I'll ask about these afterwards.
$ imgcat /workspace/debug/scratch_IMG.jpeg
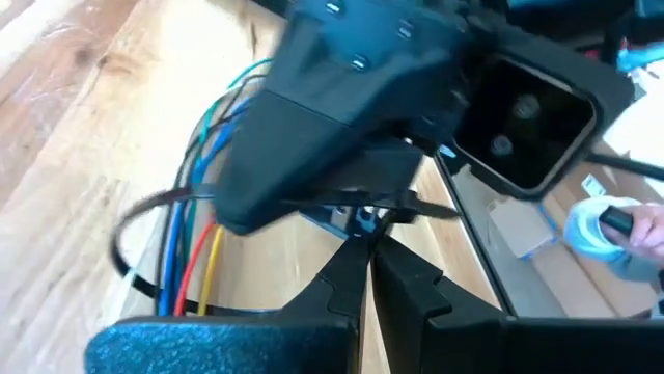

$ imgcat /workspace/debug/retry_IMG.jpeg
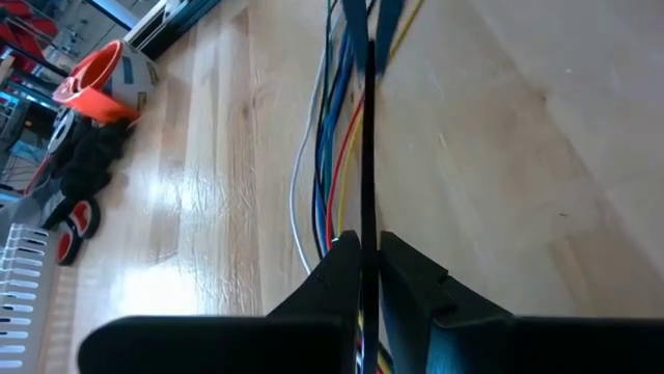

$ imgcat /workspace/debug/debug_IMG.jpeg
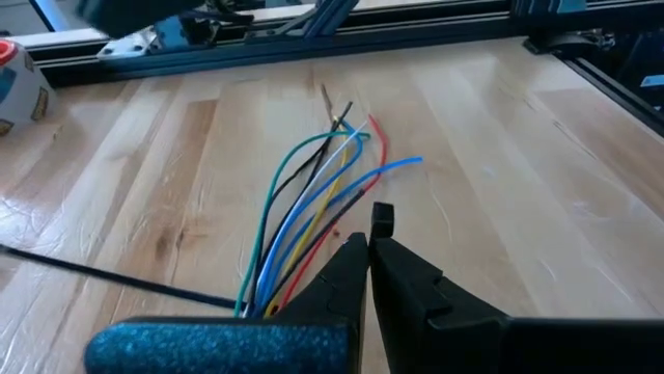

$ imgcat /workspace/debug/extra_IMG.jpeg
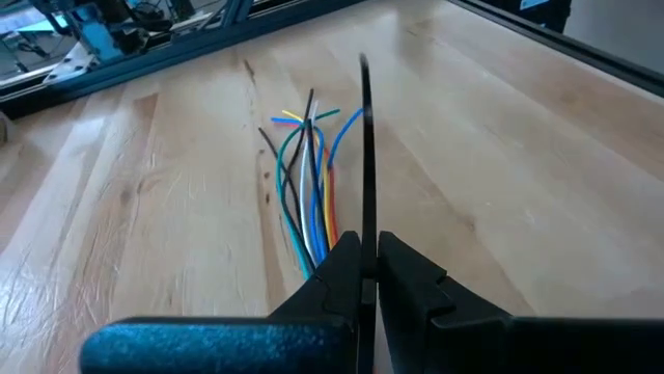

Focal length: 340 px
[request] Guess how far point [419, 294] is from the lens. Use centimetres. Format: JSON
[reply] {"value_cm": 6.5}
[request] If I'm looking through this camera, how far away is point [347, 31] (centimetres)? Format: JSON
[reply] {"value_cm": 35.9}
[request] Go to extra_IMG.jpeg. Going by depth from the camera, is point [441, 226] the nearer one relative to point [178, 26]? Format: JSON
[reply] {"value": true}
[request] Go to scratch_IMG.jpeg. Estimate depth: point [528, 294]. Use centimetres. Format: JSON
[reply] {"value_cm": 200.0}
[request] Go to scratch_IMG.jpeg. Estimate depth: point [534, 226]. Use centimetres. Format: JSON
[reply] {"value_cm": 222.1}
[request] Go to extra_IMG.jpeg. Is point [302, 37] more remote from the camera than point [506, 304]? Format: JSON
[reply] {"value": true}
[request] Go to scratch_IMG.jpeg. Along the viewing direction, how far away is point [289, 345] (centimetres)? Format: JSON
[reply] {"value_cm": 3.5}
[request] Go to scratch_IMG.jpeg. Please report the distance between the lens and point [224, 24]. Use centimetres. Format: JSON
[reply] {"value_cm": 32.3}
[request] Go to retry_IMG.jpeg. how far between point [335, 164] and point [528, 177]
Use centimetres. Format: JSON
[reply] {"value_cm": 10.6}
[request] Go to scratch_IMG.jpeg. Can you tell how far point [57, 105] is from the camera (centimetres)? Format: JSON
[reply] {"value_cm": 17.2}
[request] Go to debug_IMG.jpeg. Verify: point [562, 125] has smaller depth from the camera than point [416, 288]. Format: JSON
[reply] {"value": false}
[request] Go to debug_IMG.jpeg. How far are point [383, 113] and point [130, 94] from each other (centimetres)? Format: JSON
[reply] {"value_cm": 24.8}
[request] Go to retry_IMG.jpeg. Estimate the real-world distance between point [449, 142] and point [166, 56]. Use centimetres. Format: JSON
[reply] {"value_cm": 43.8}
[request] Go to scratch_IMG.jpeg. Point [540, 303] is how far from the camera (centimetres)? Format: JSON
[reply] {"value_cm": 201.0}
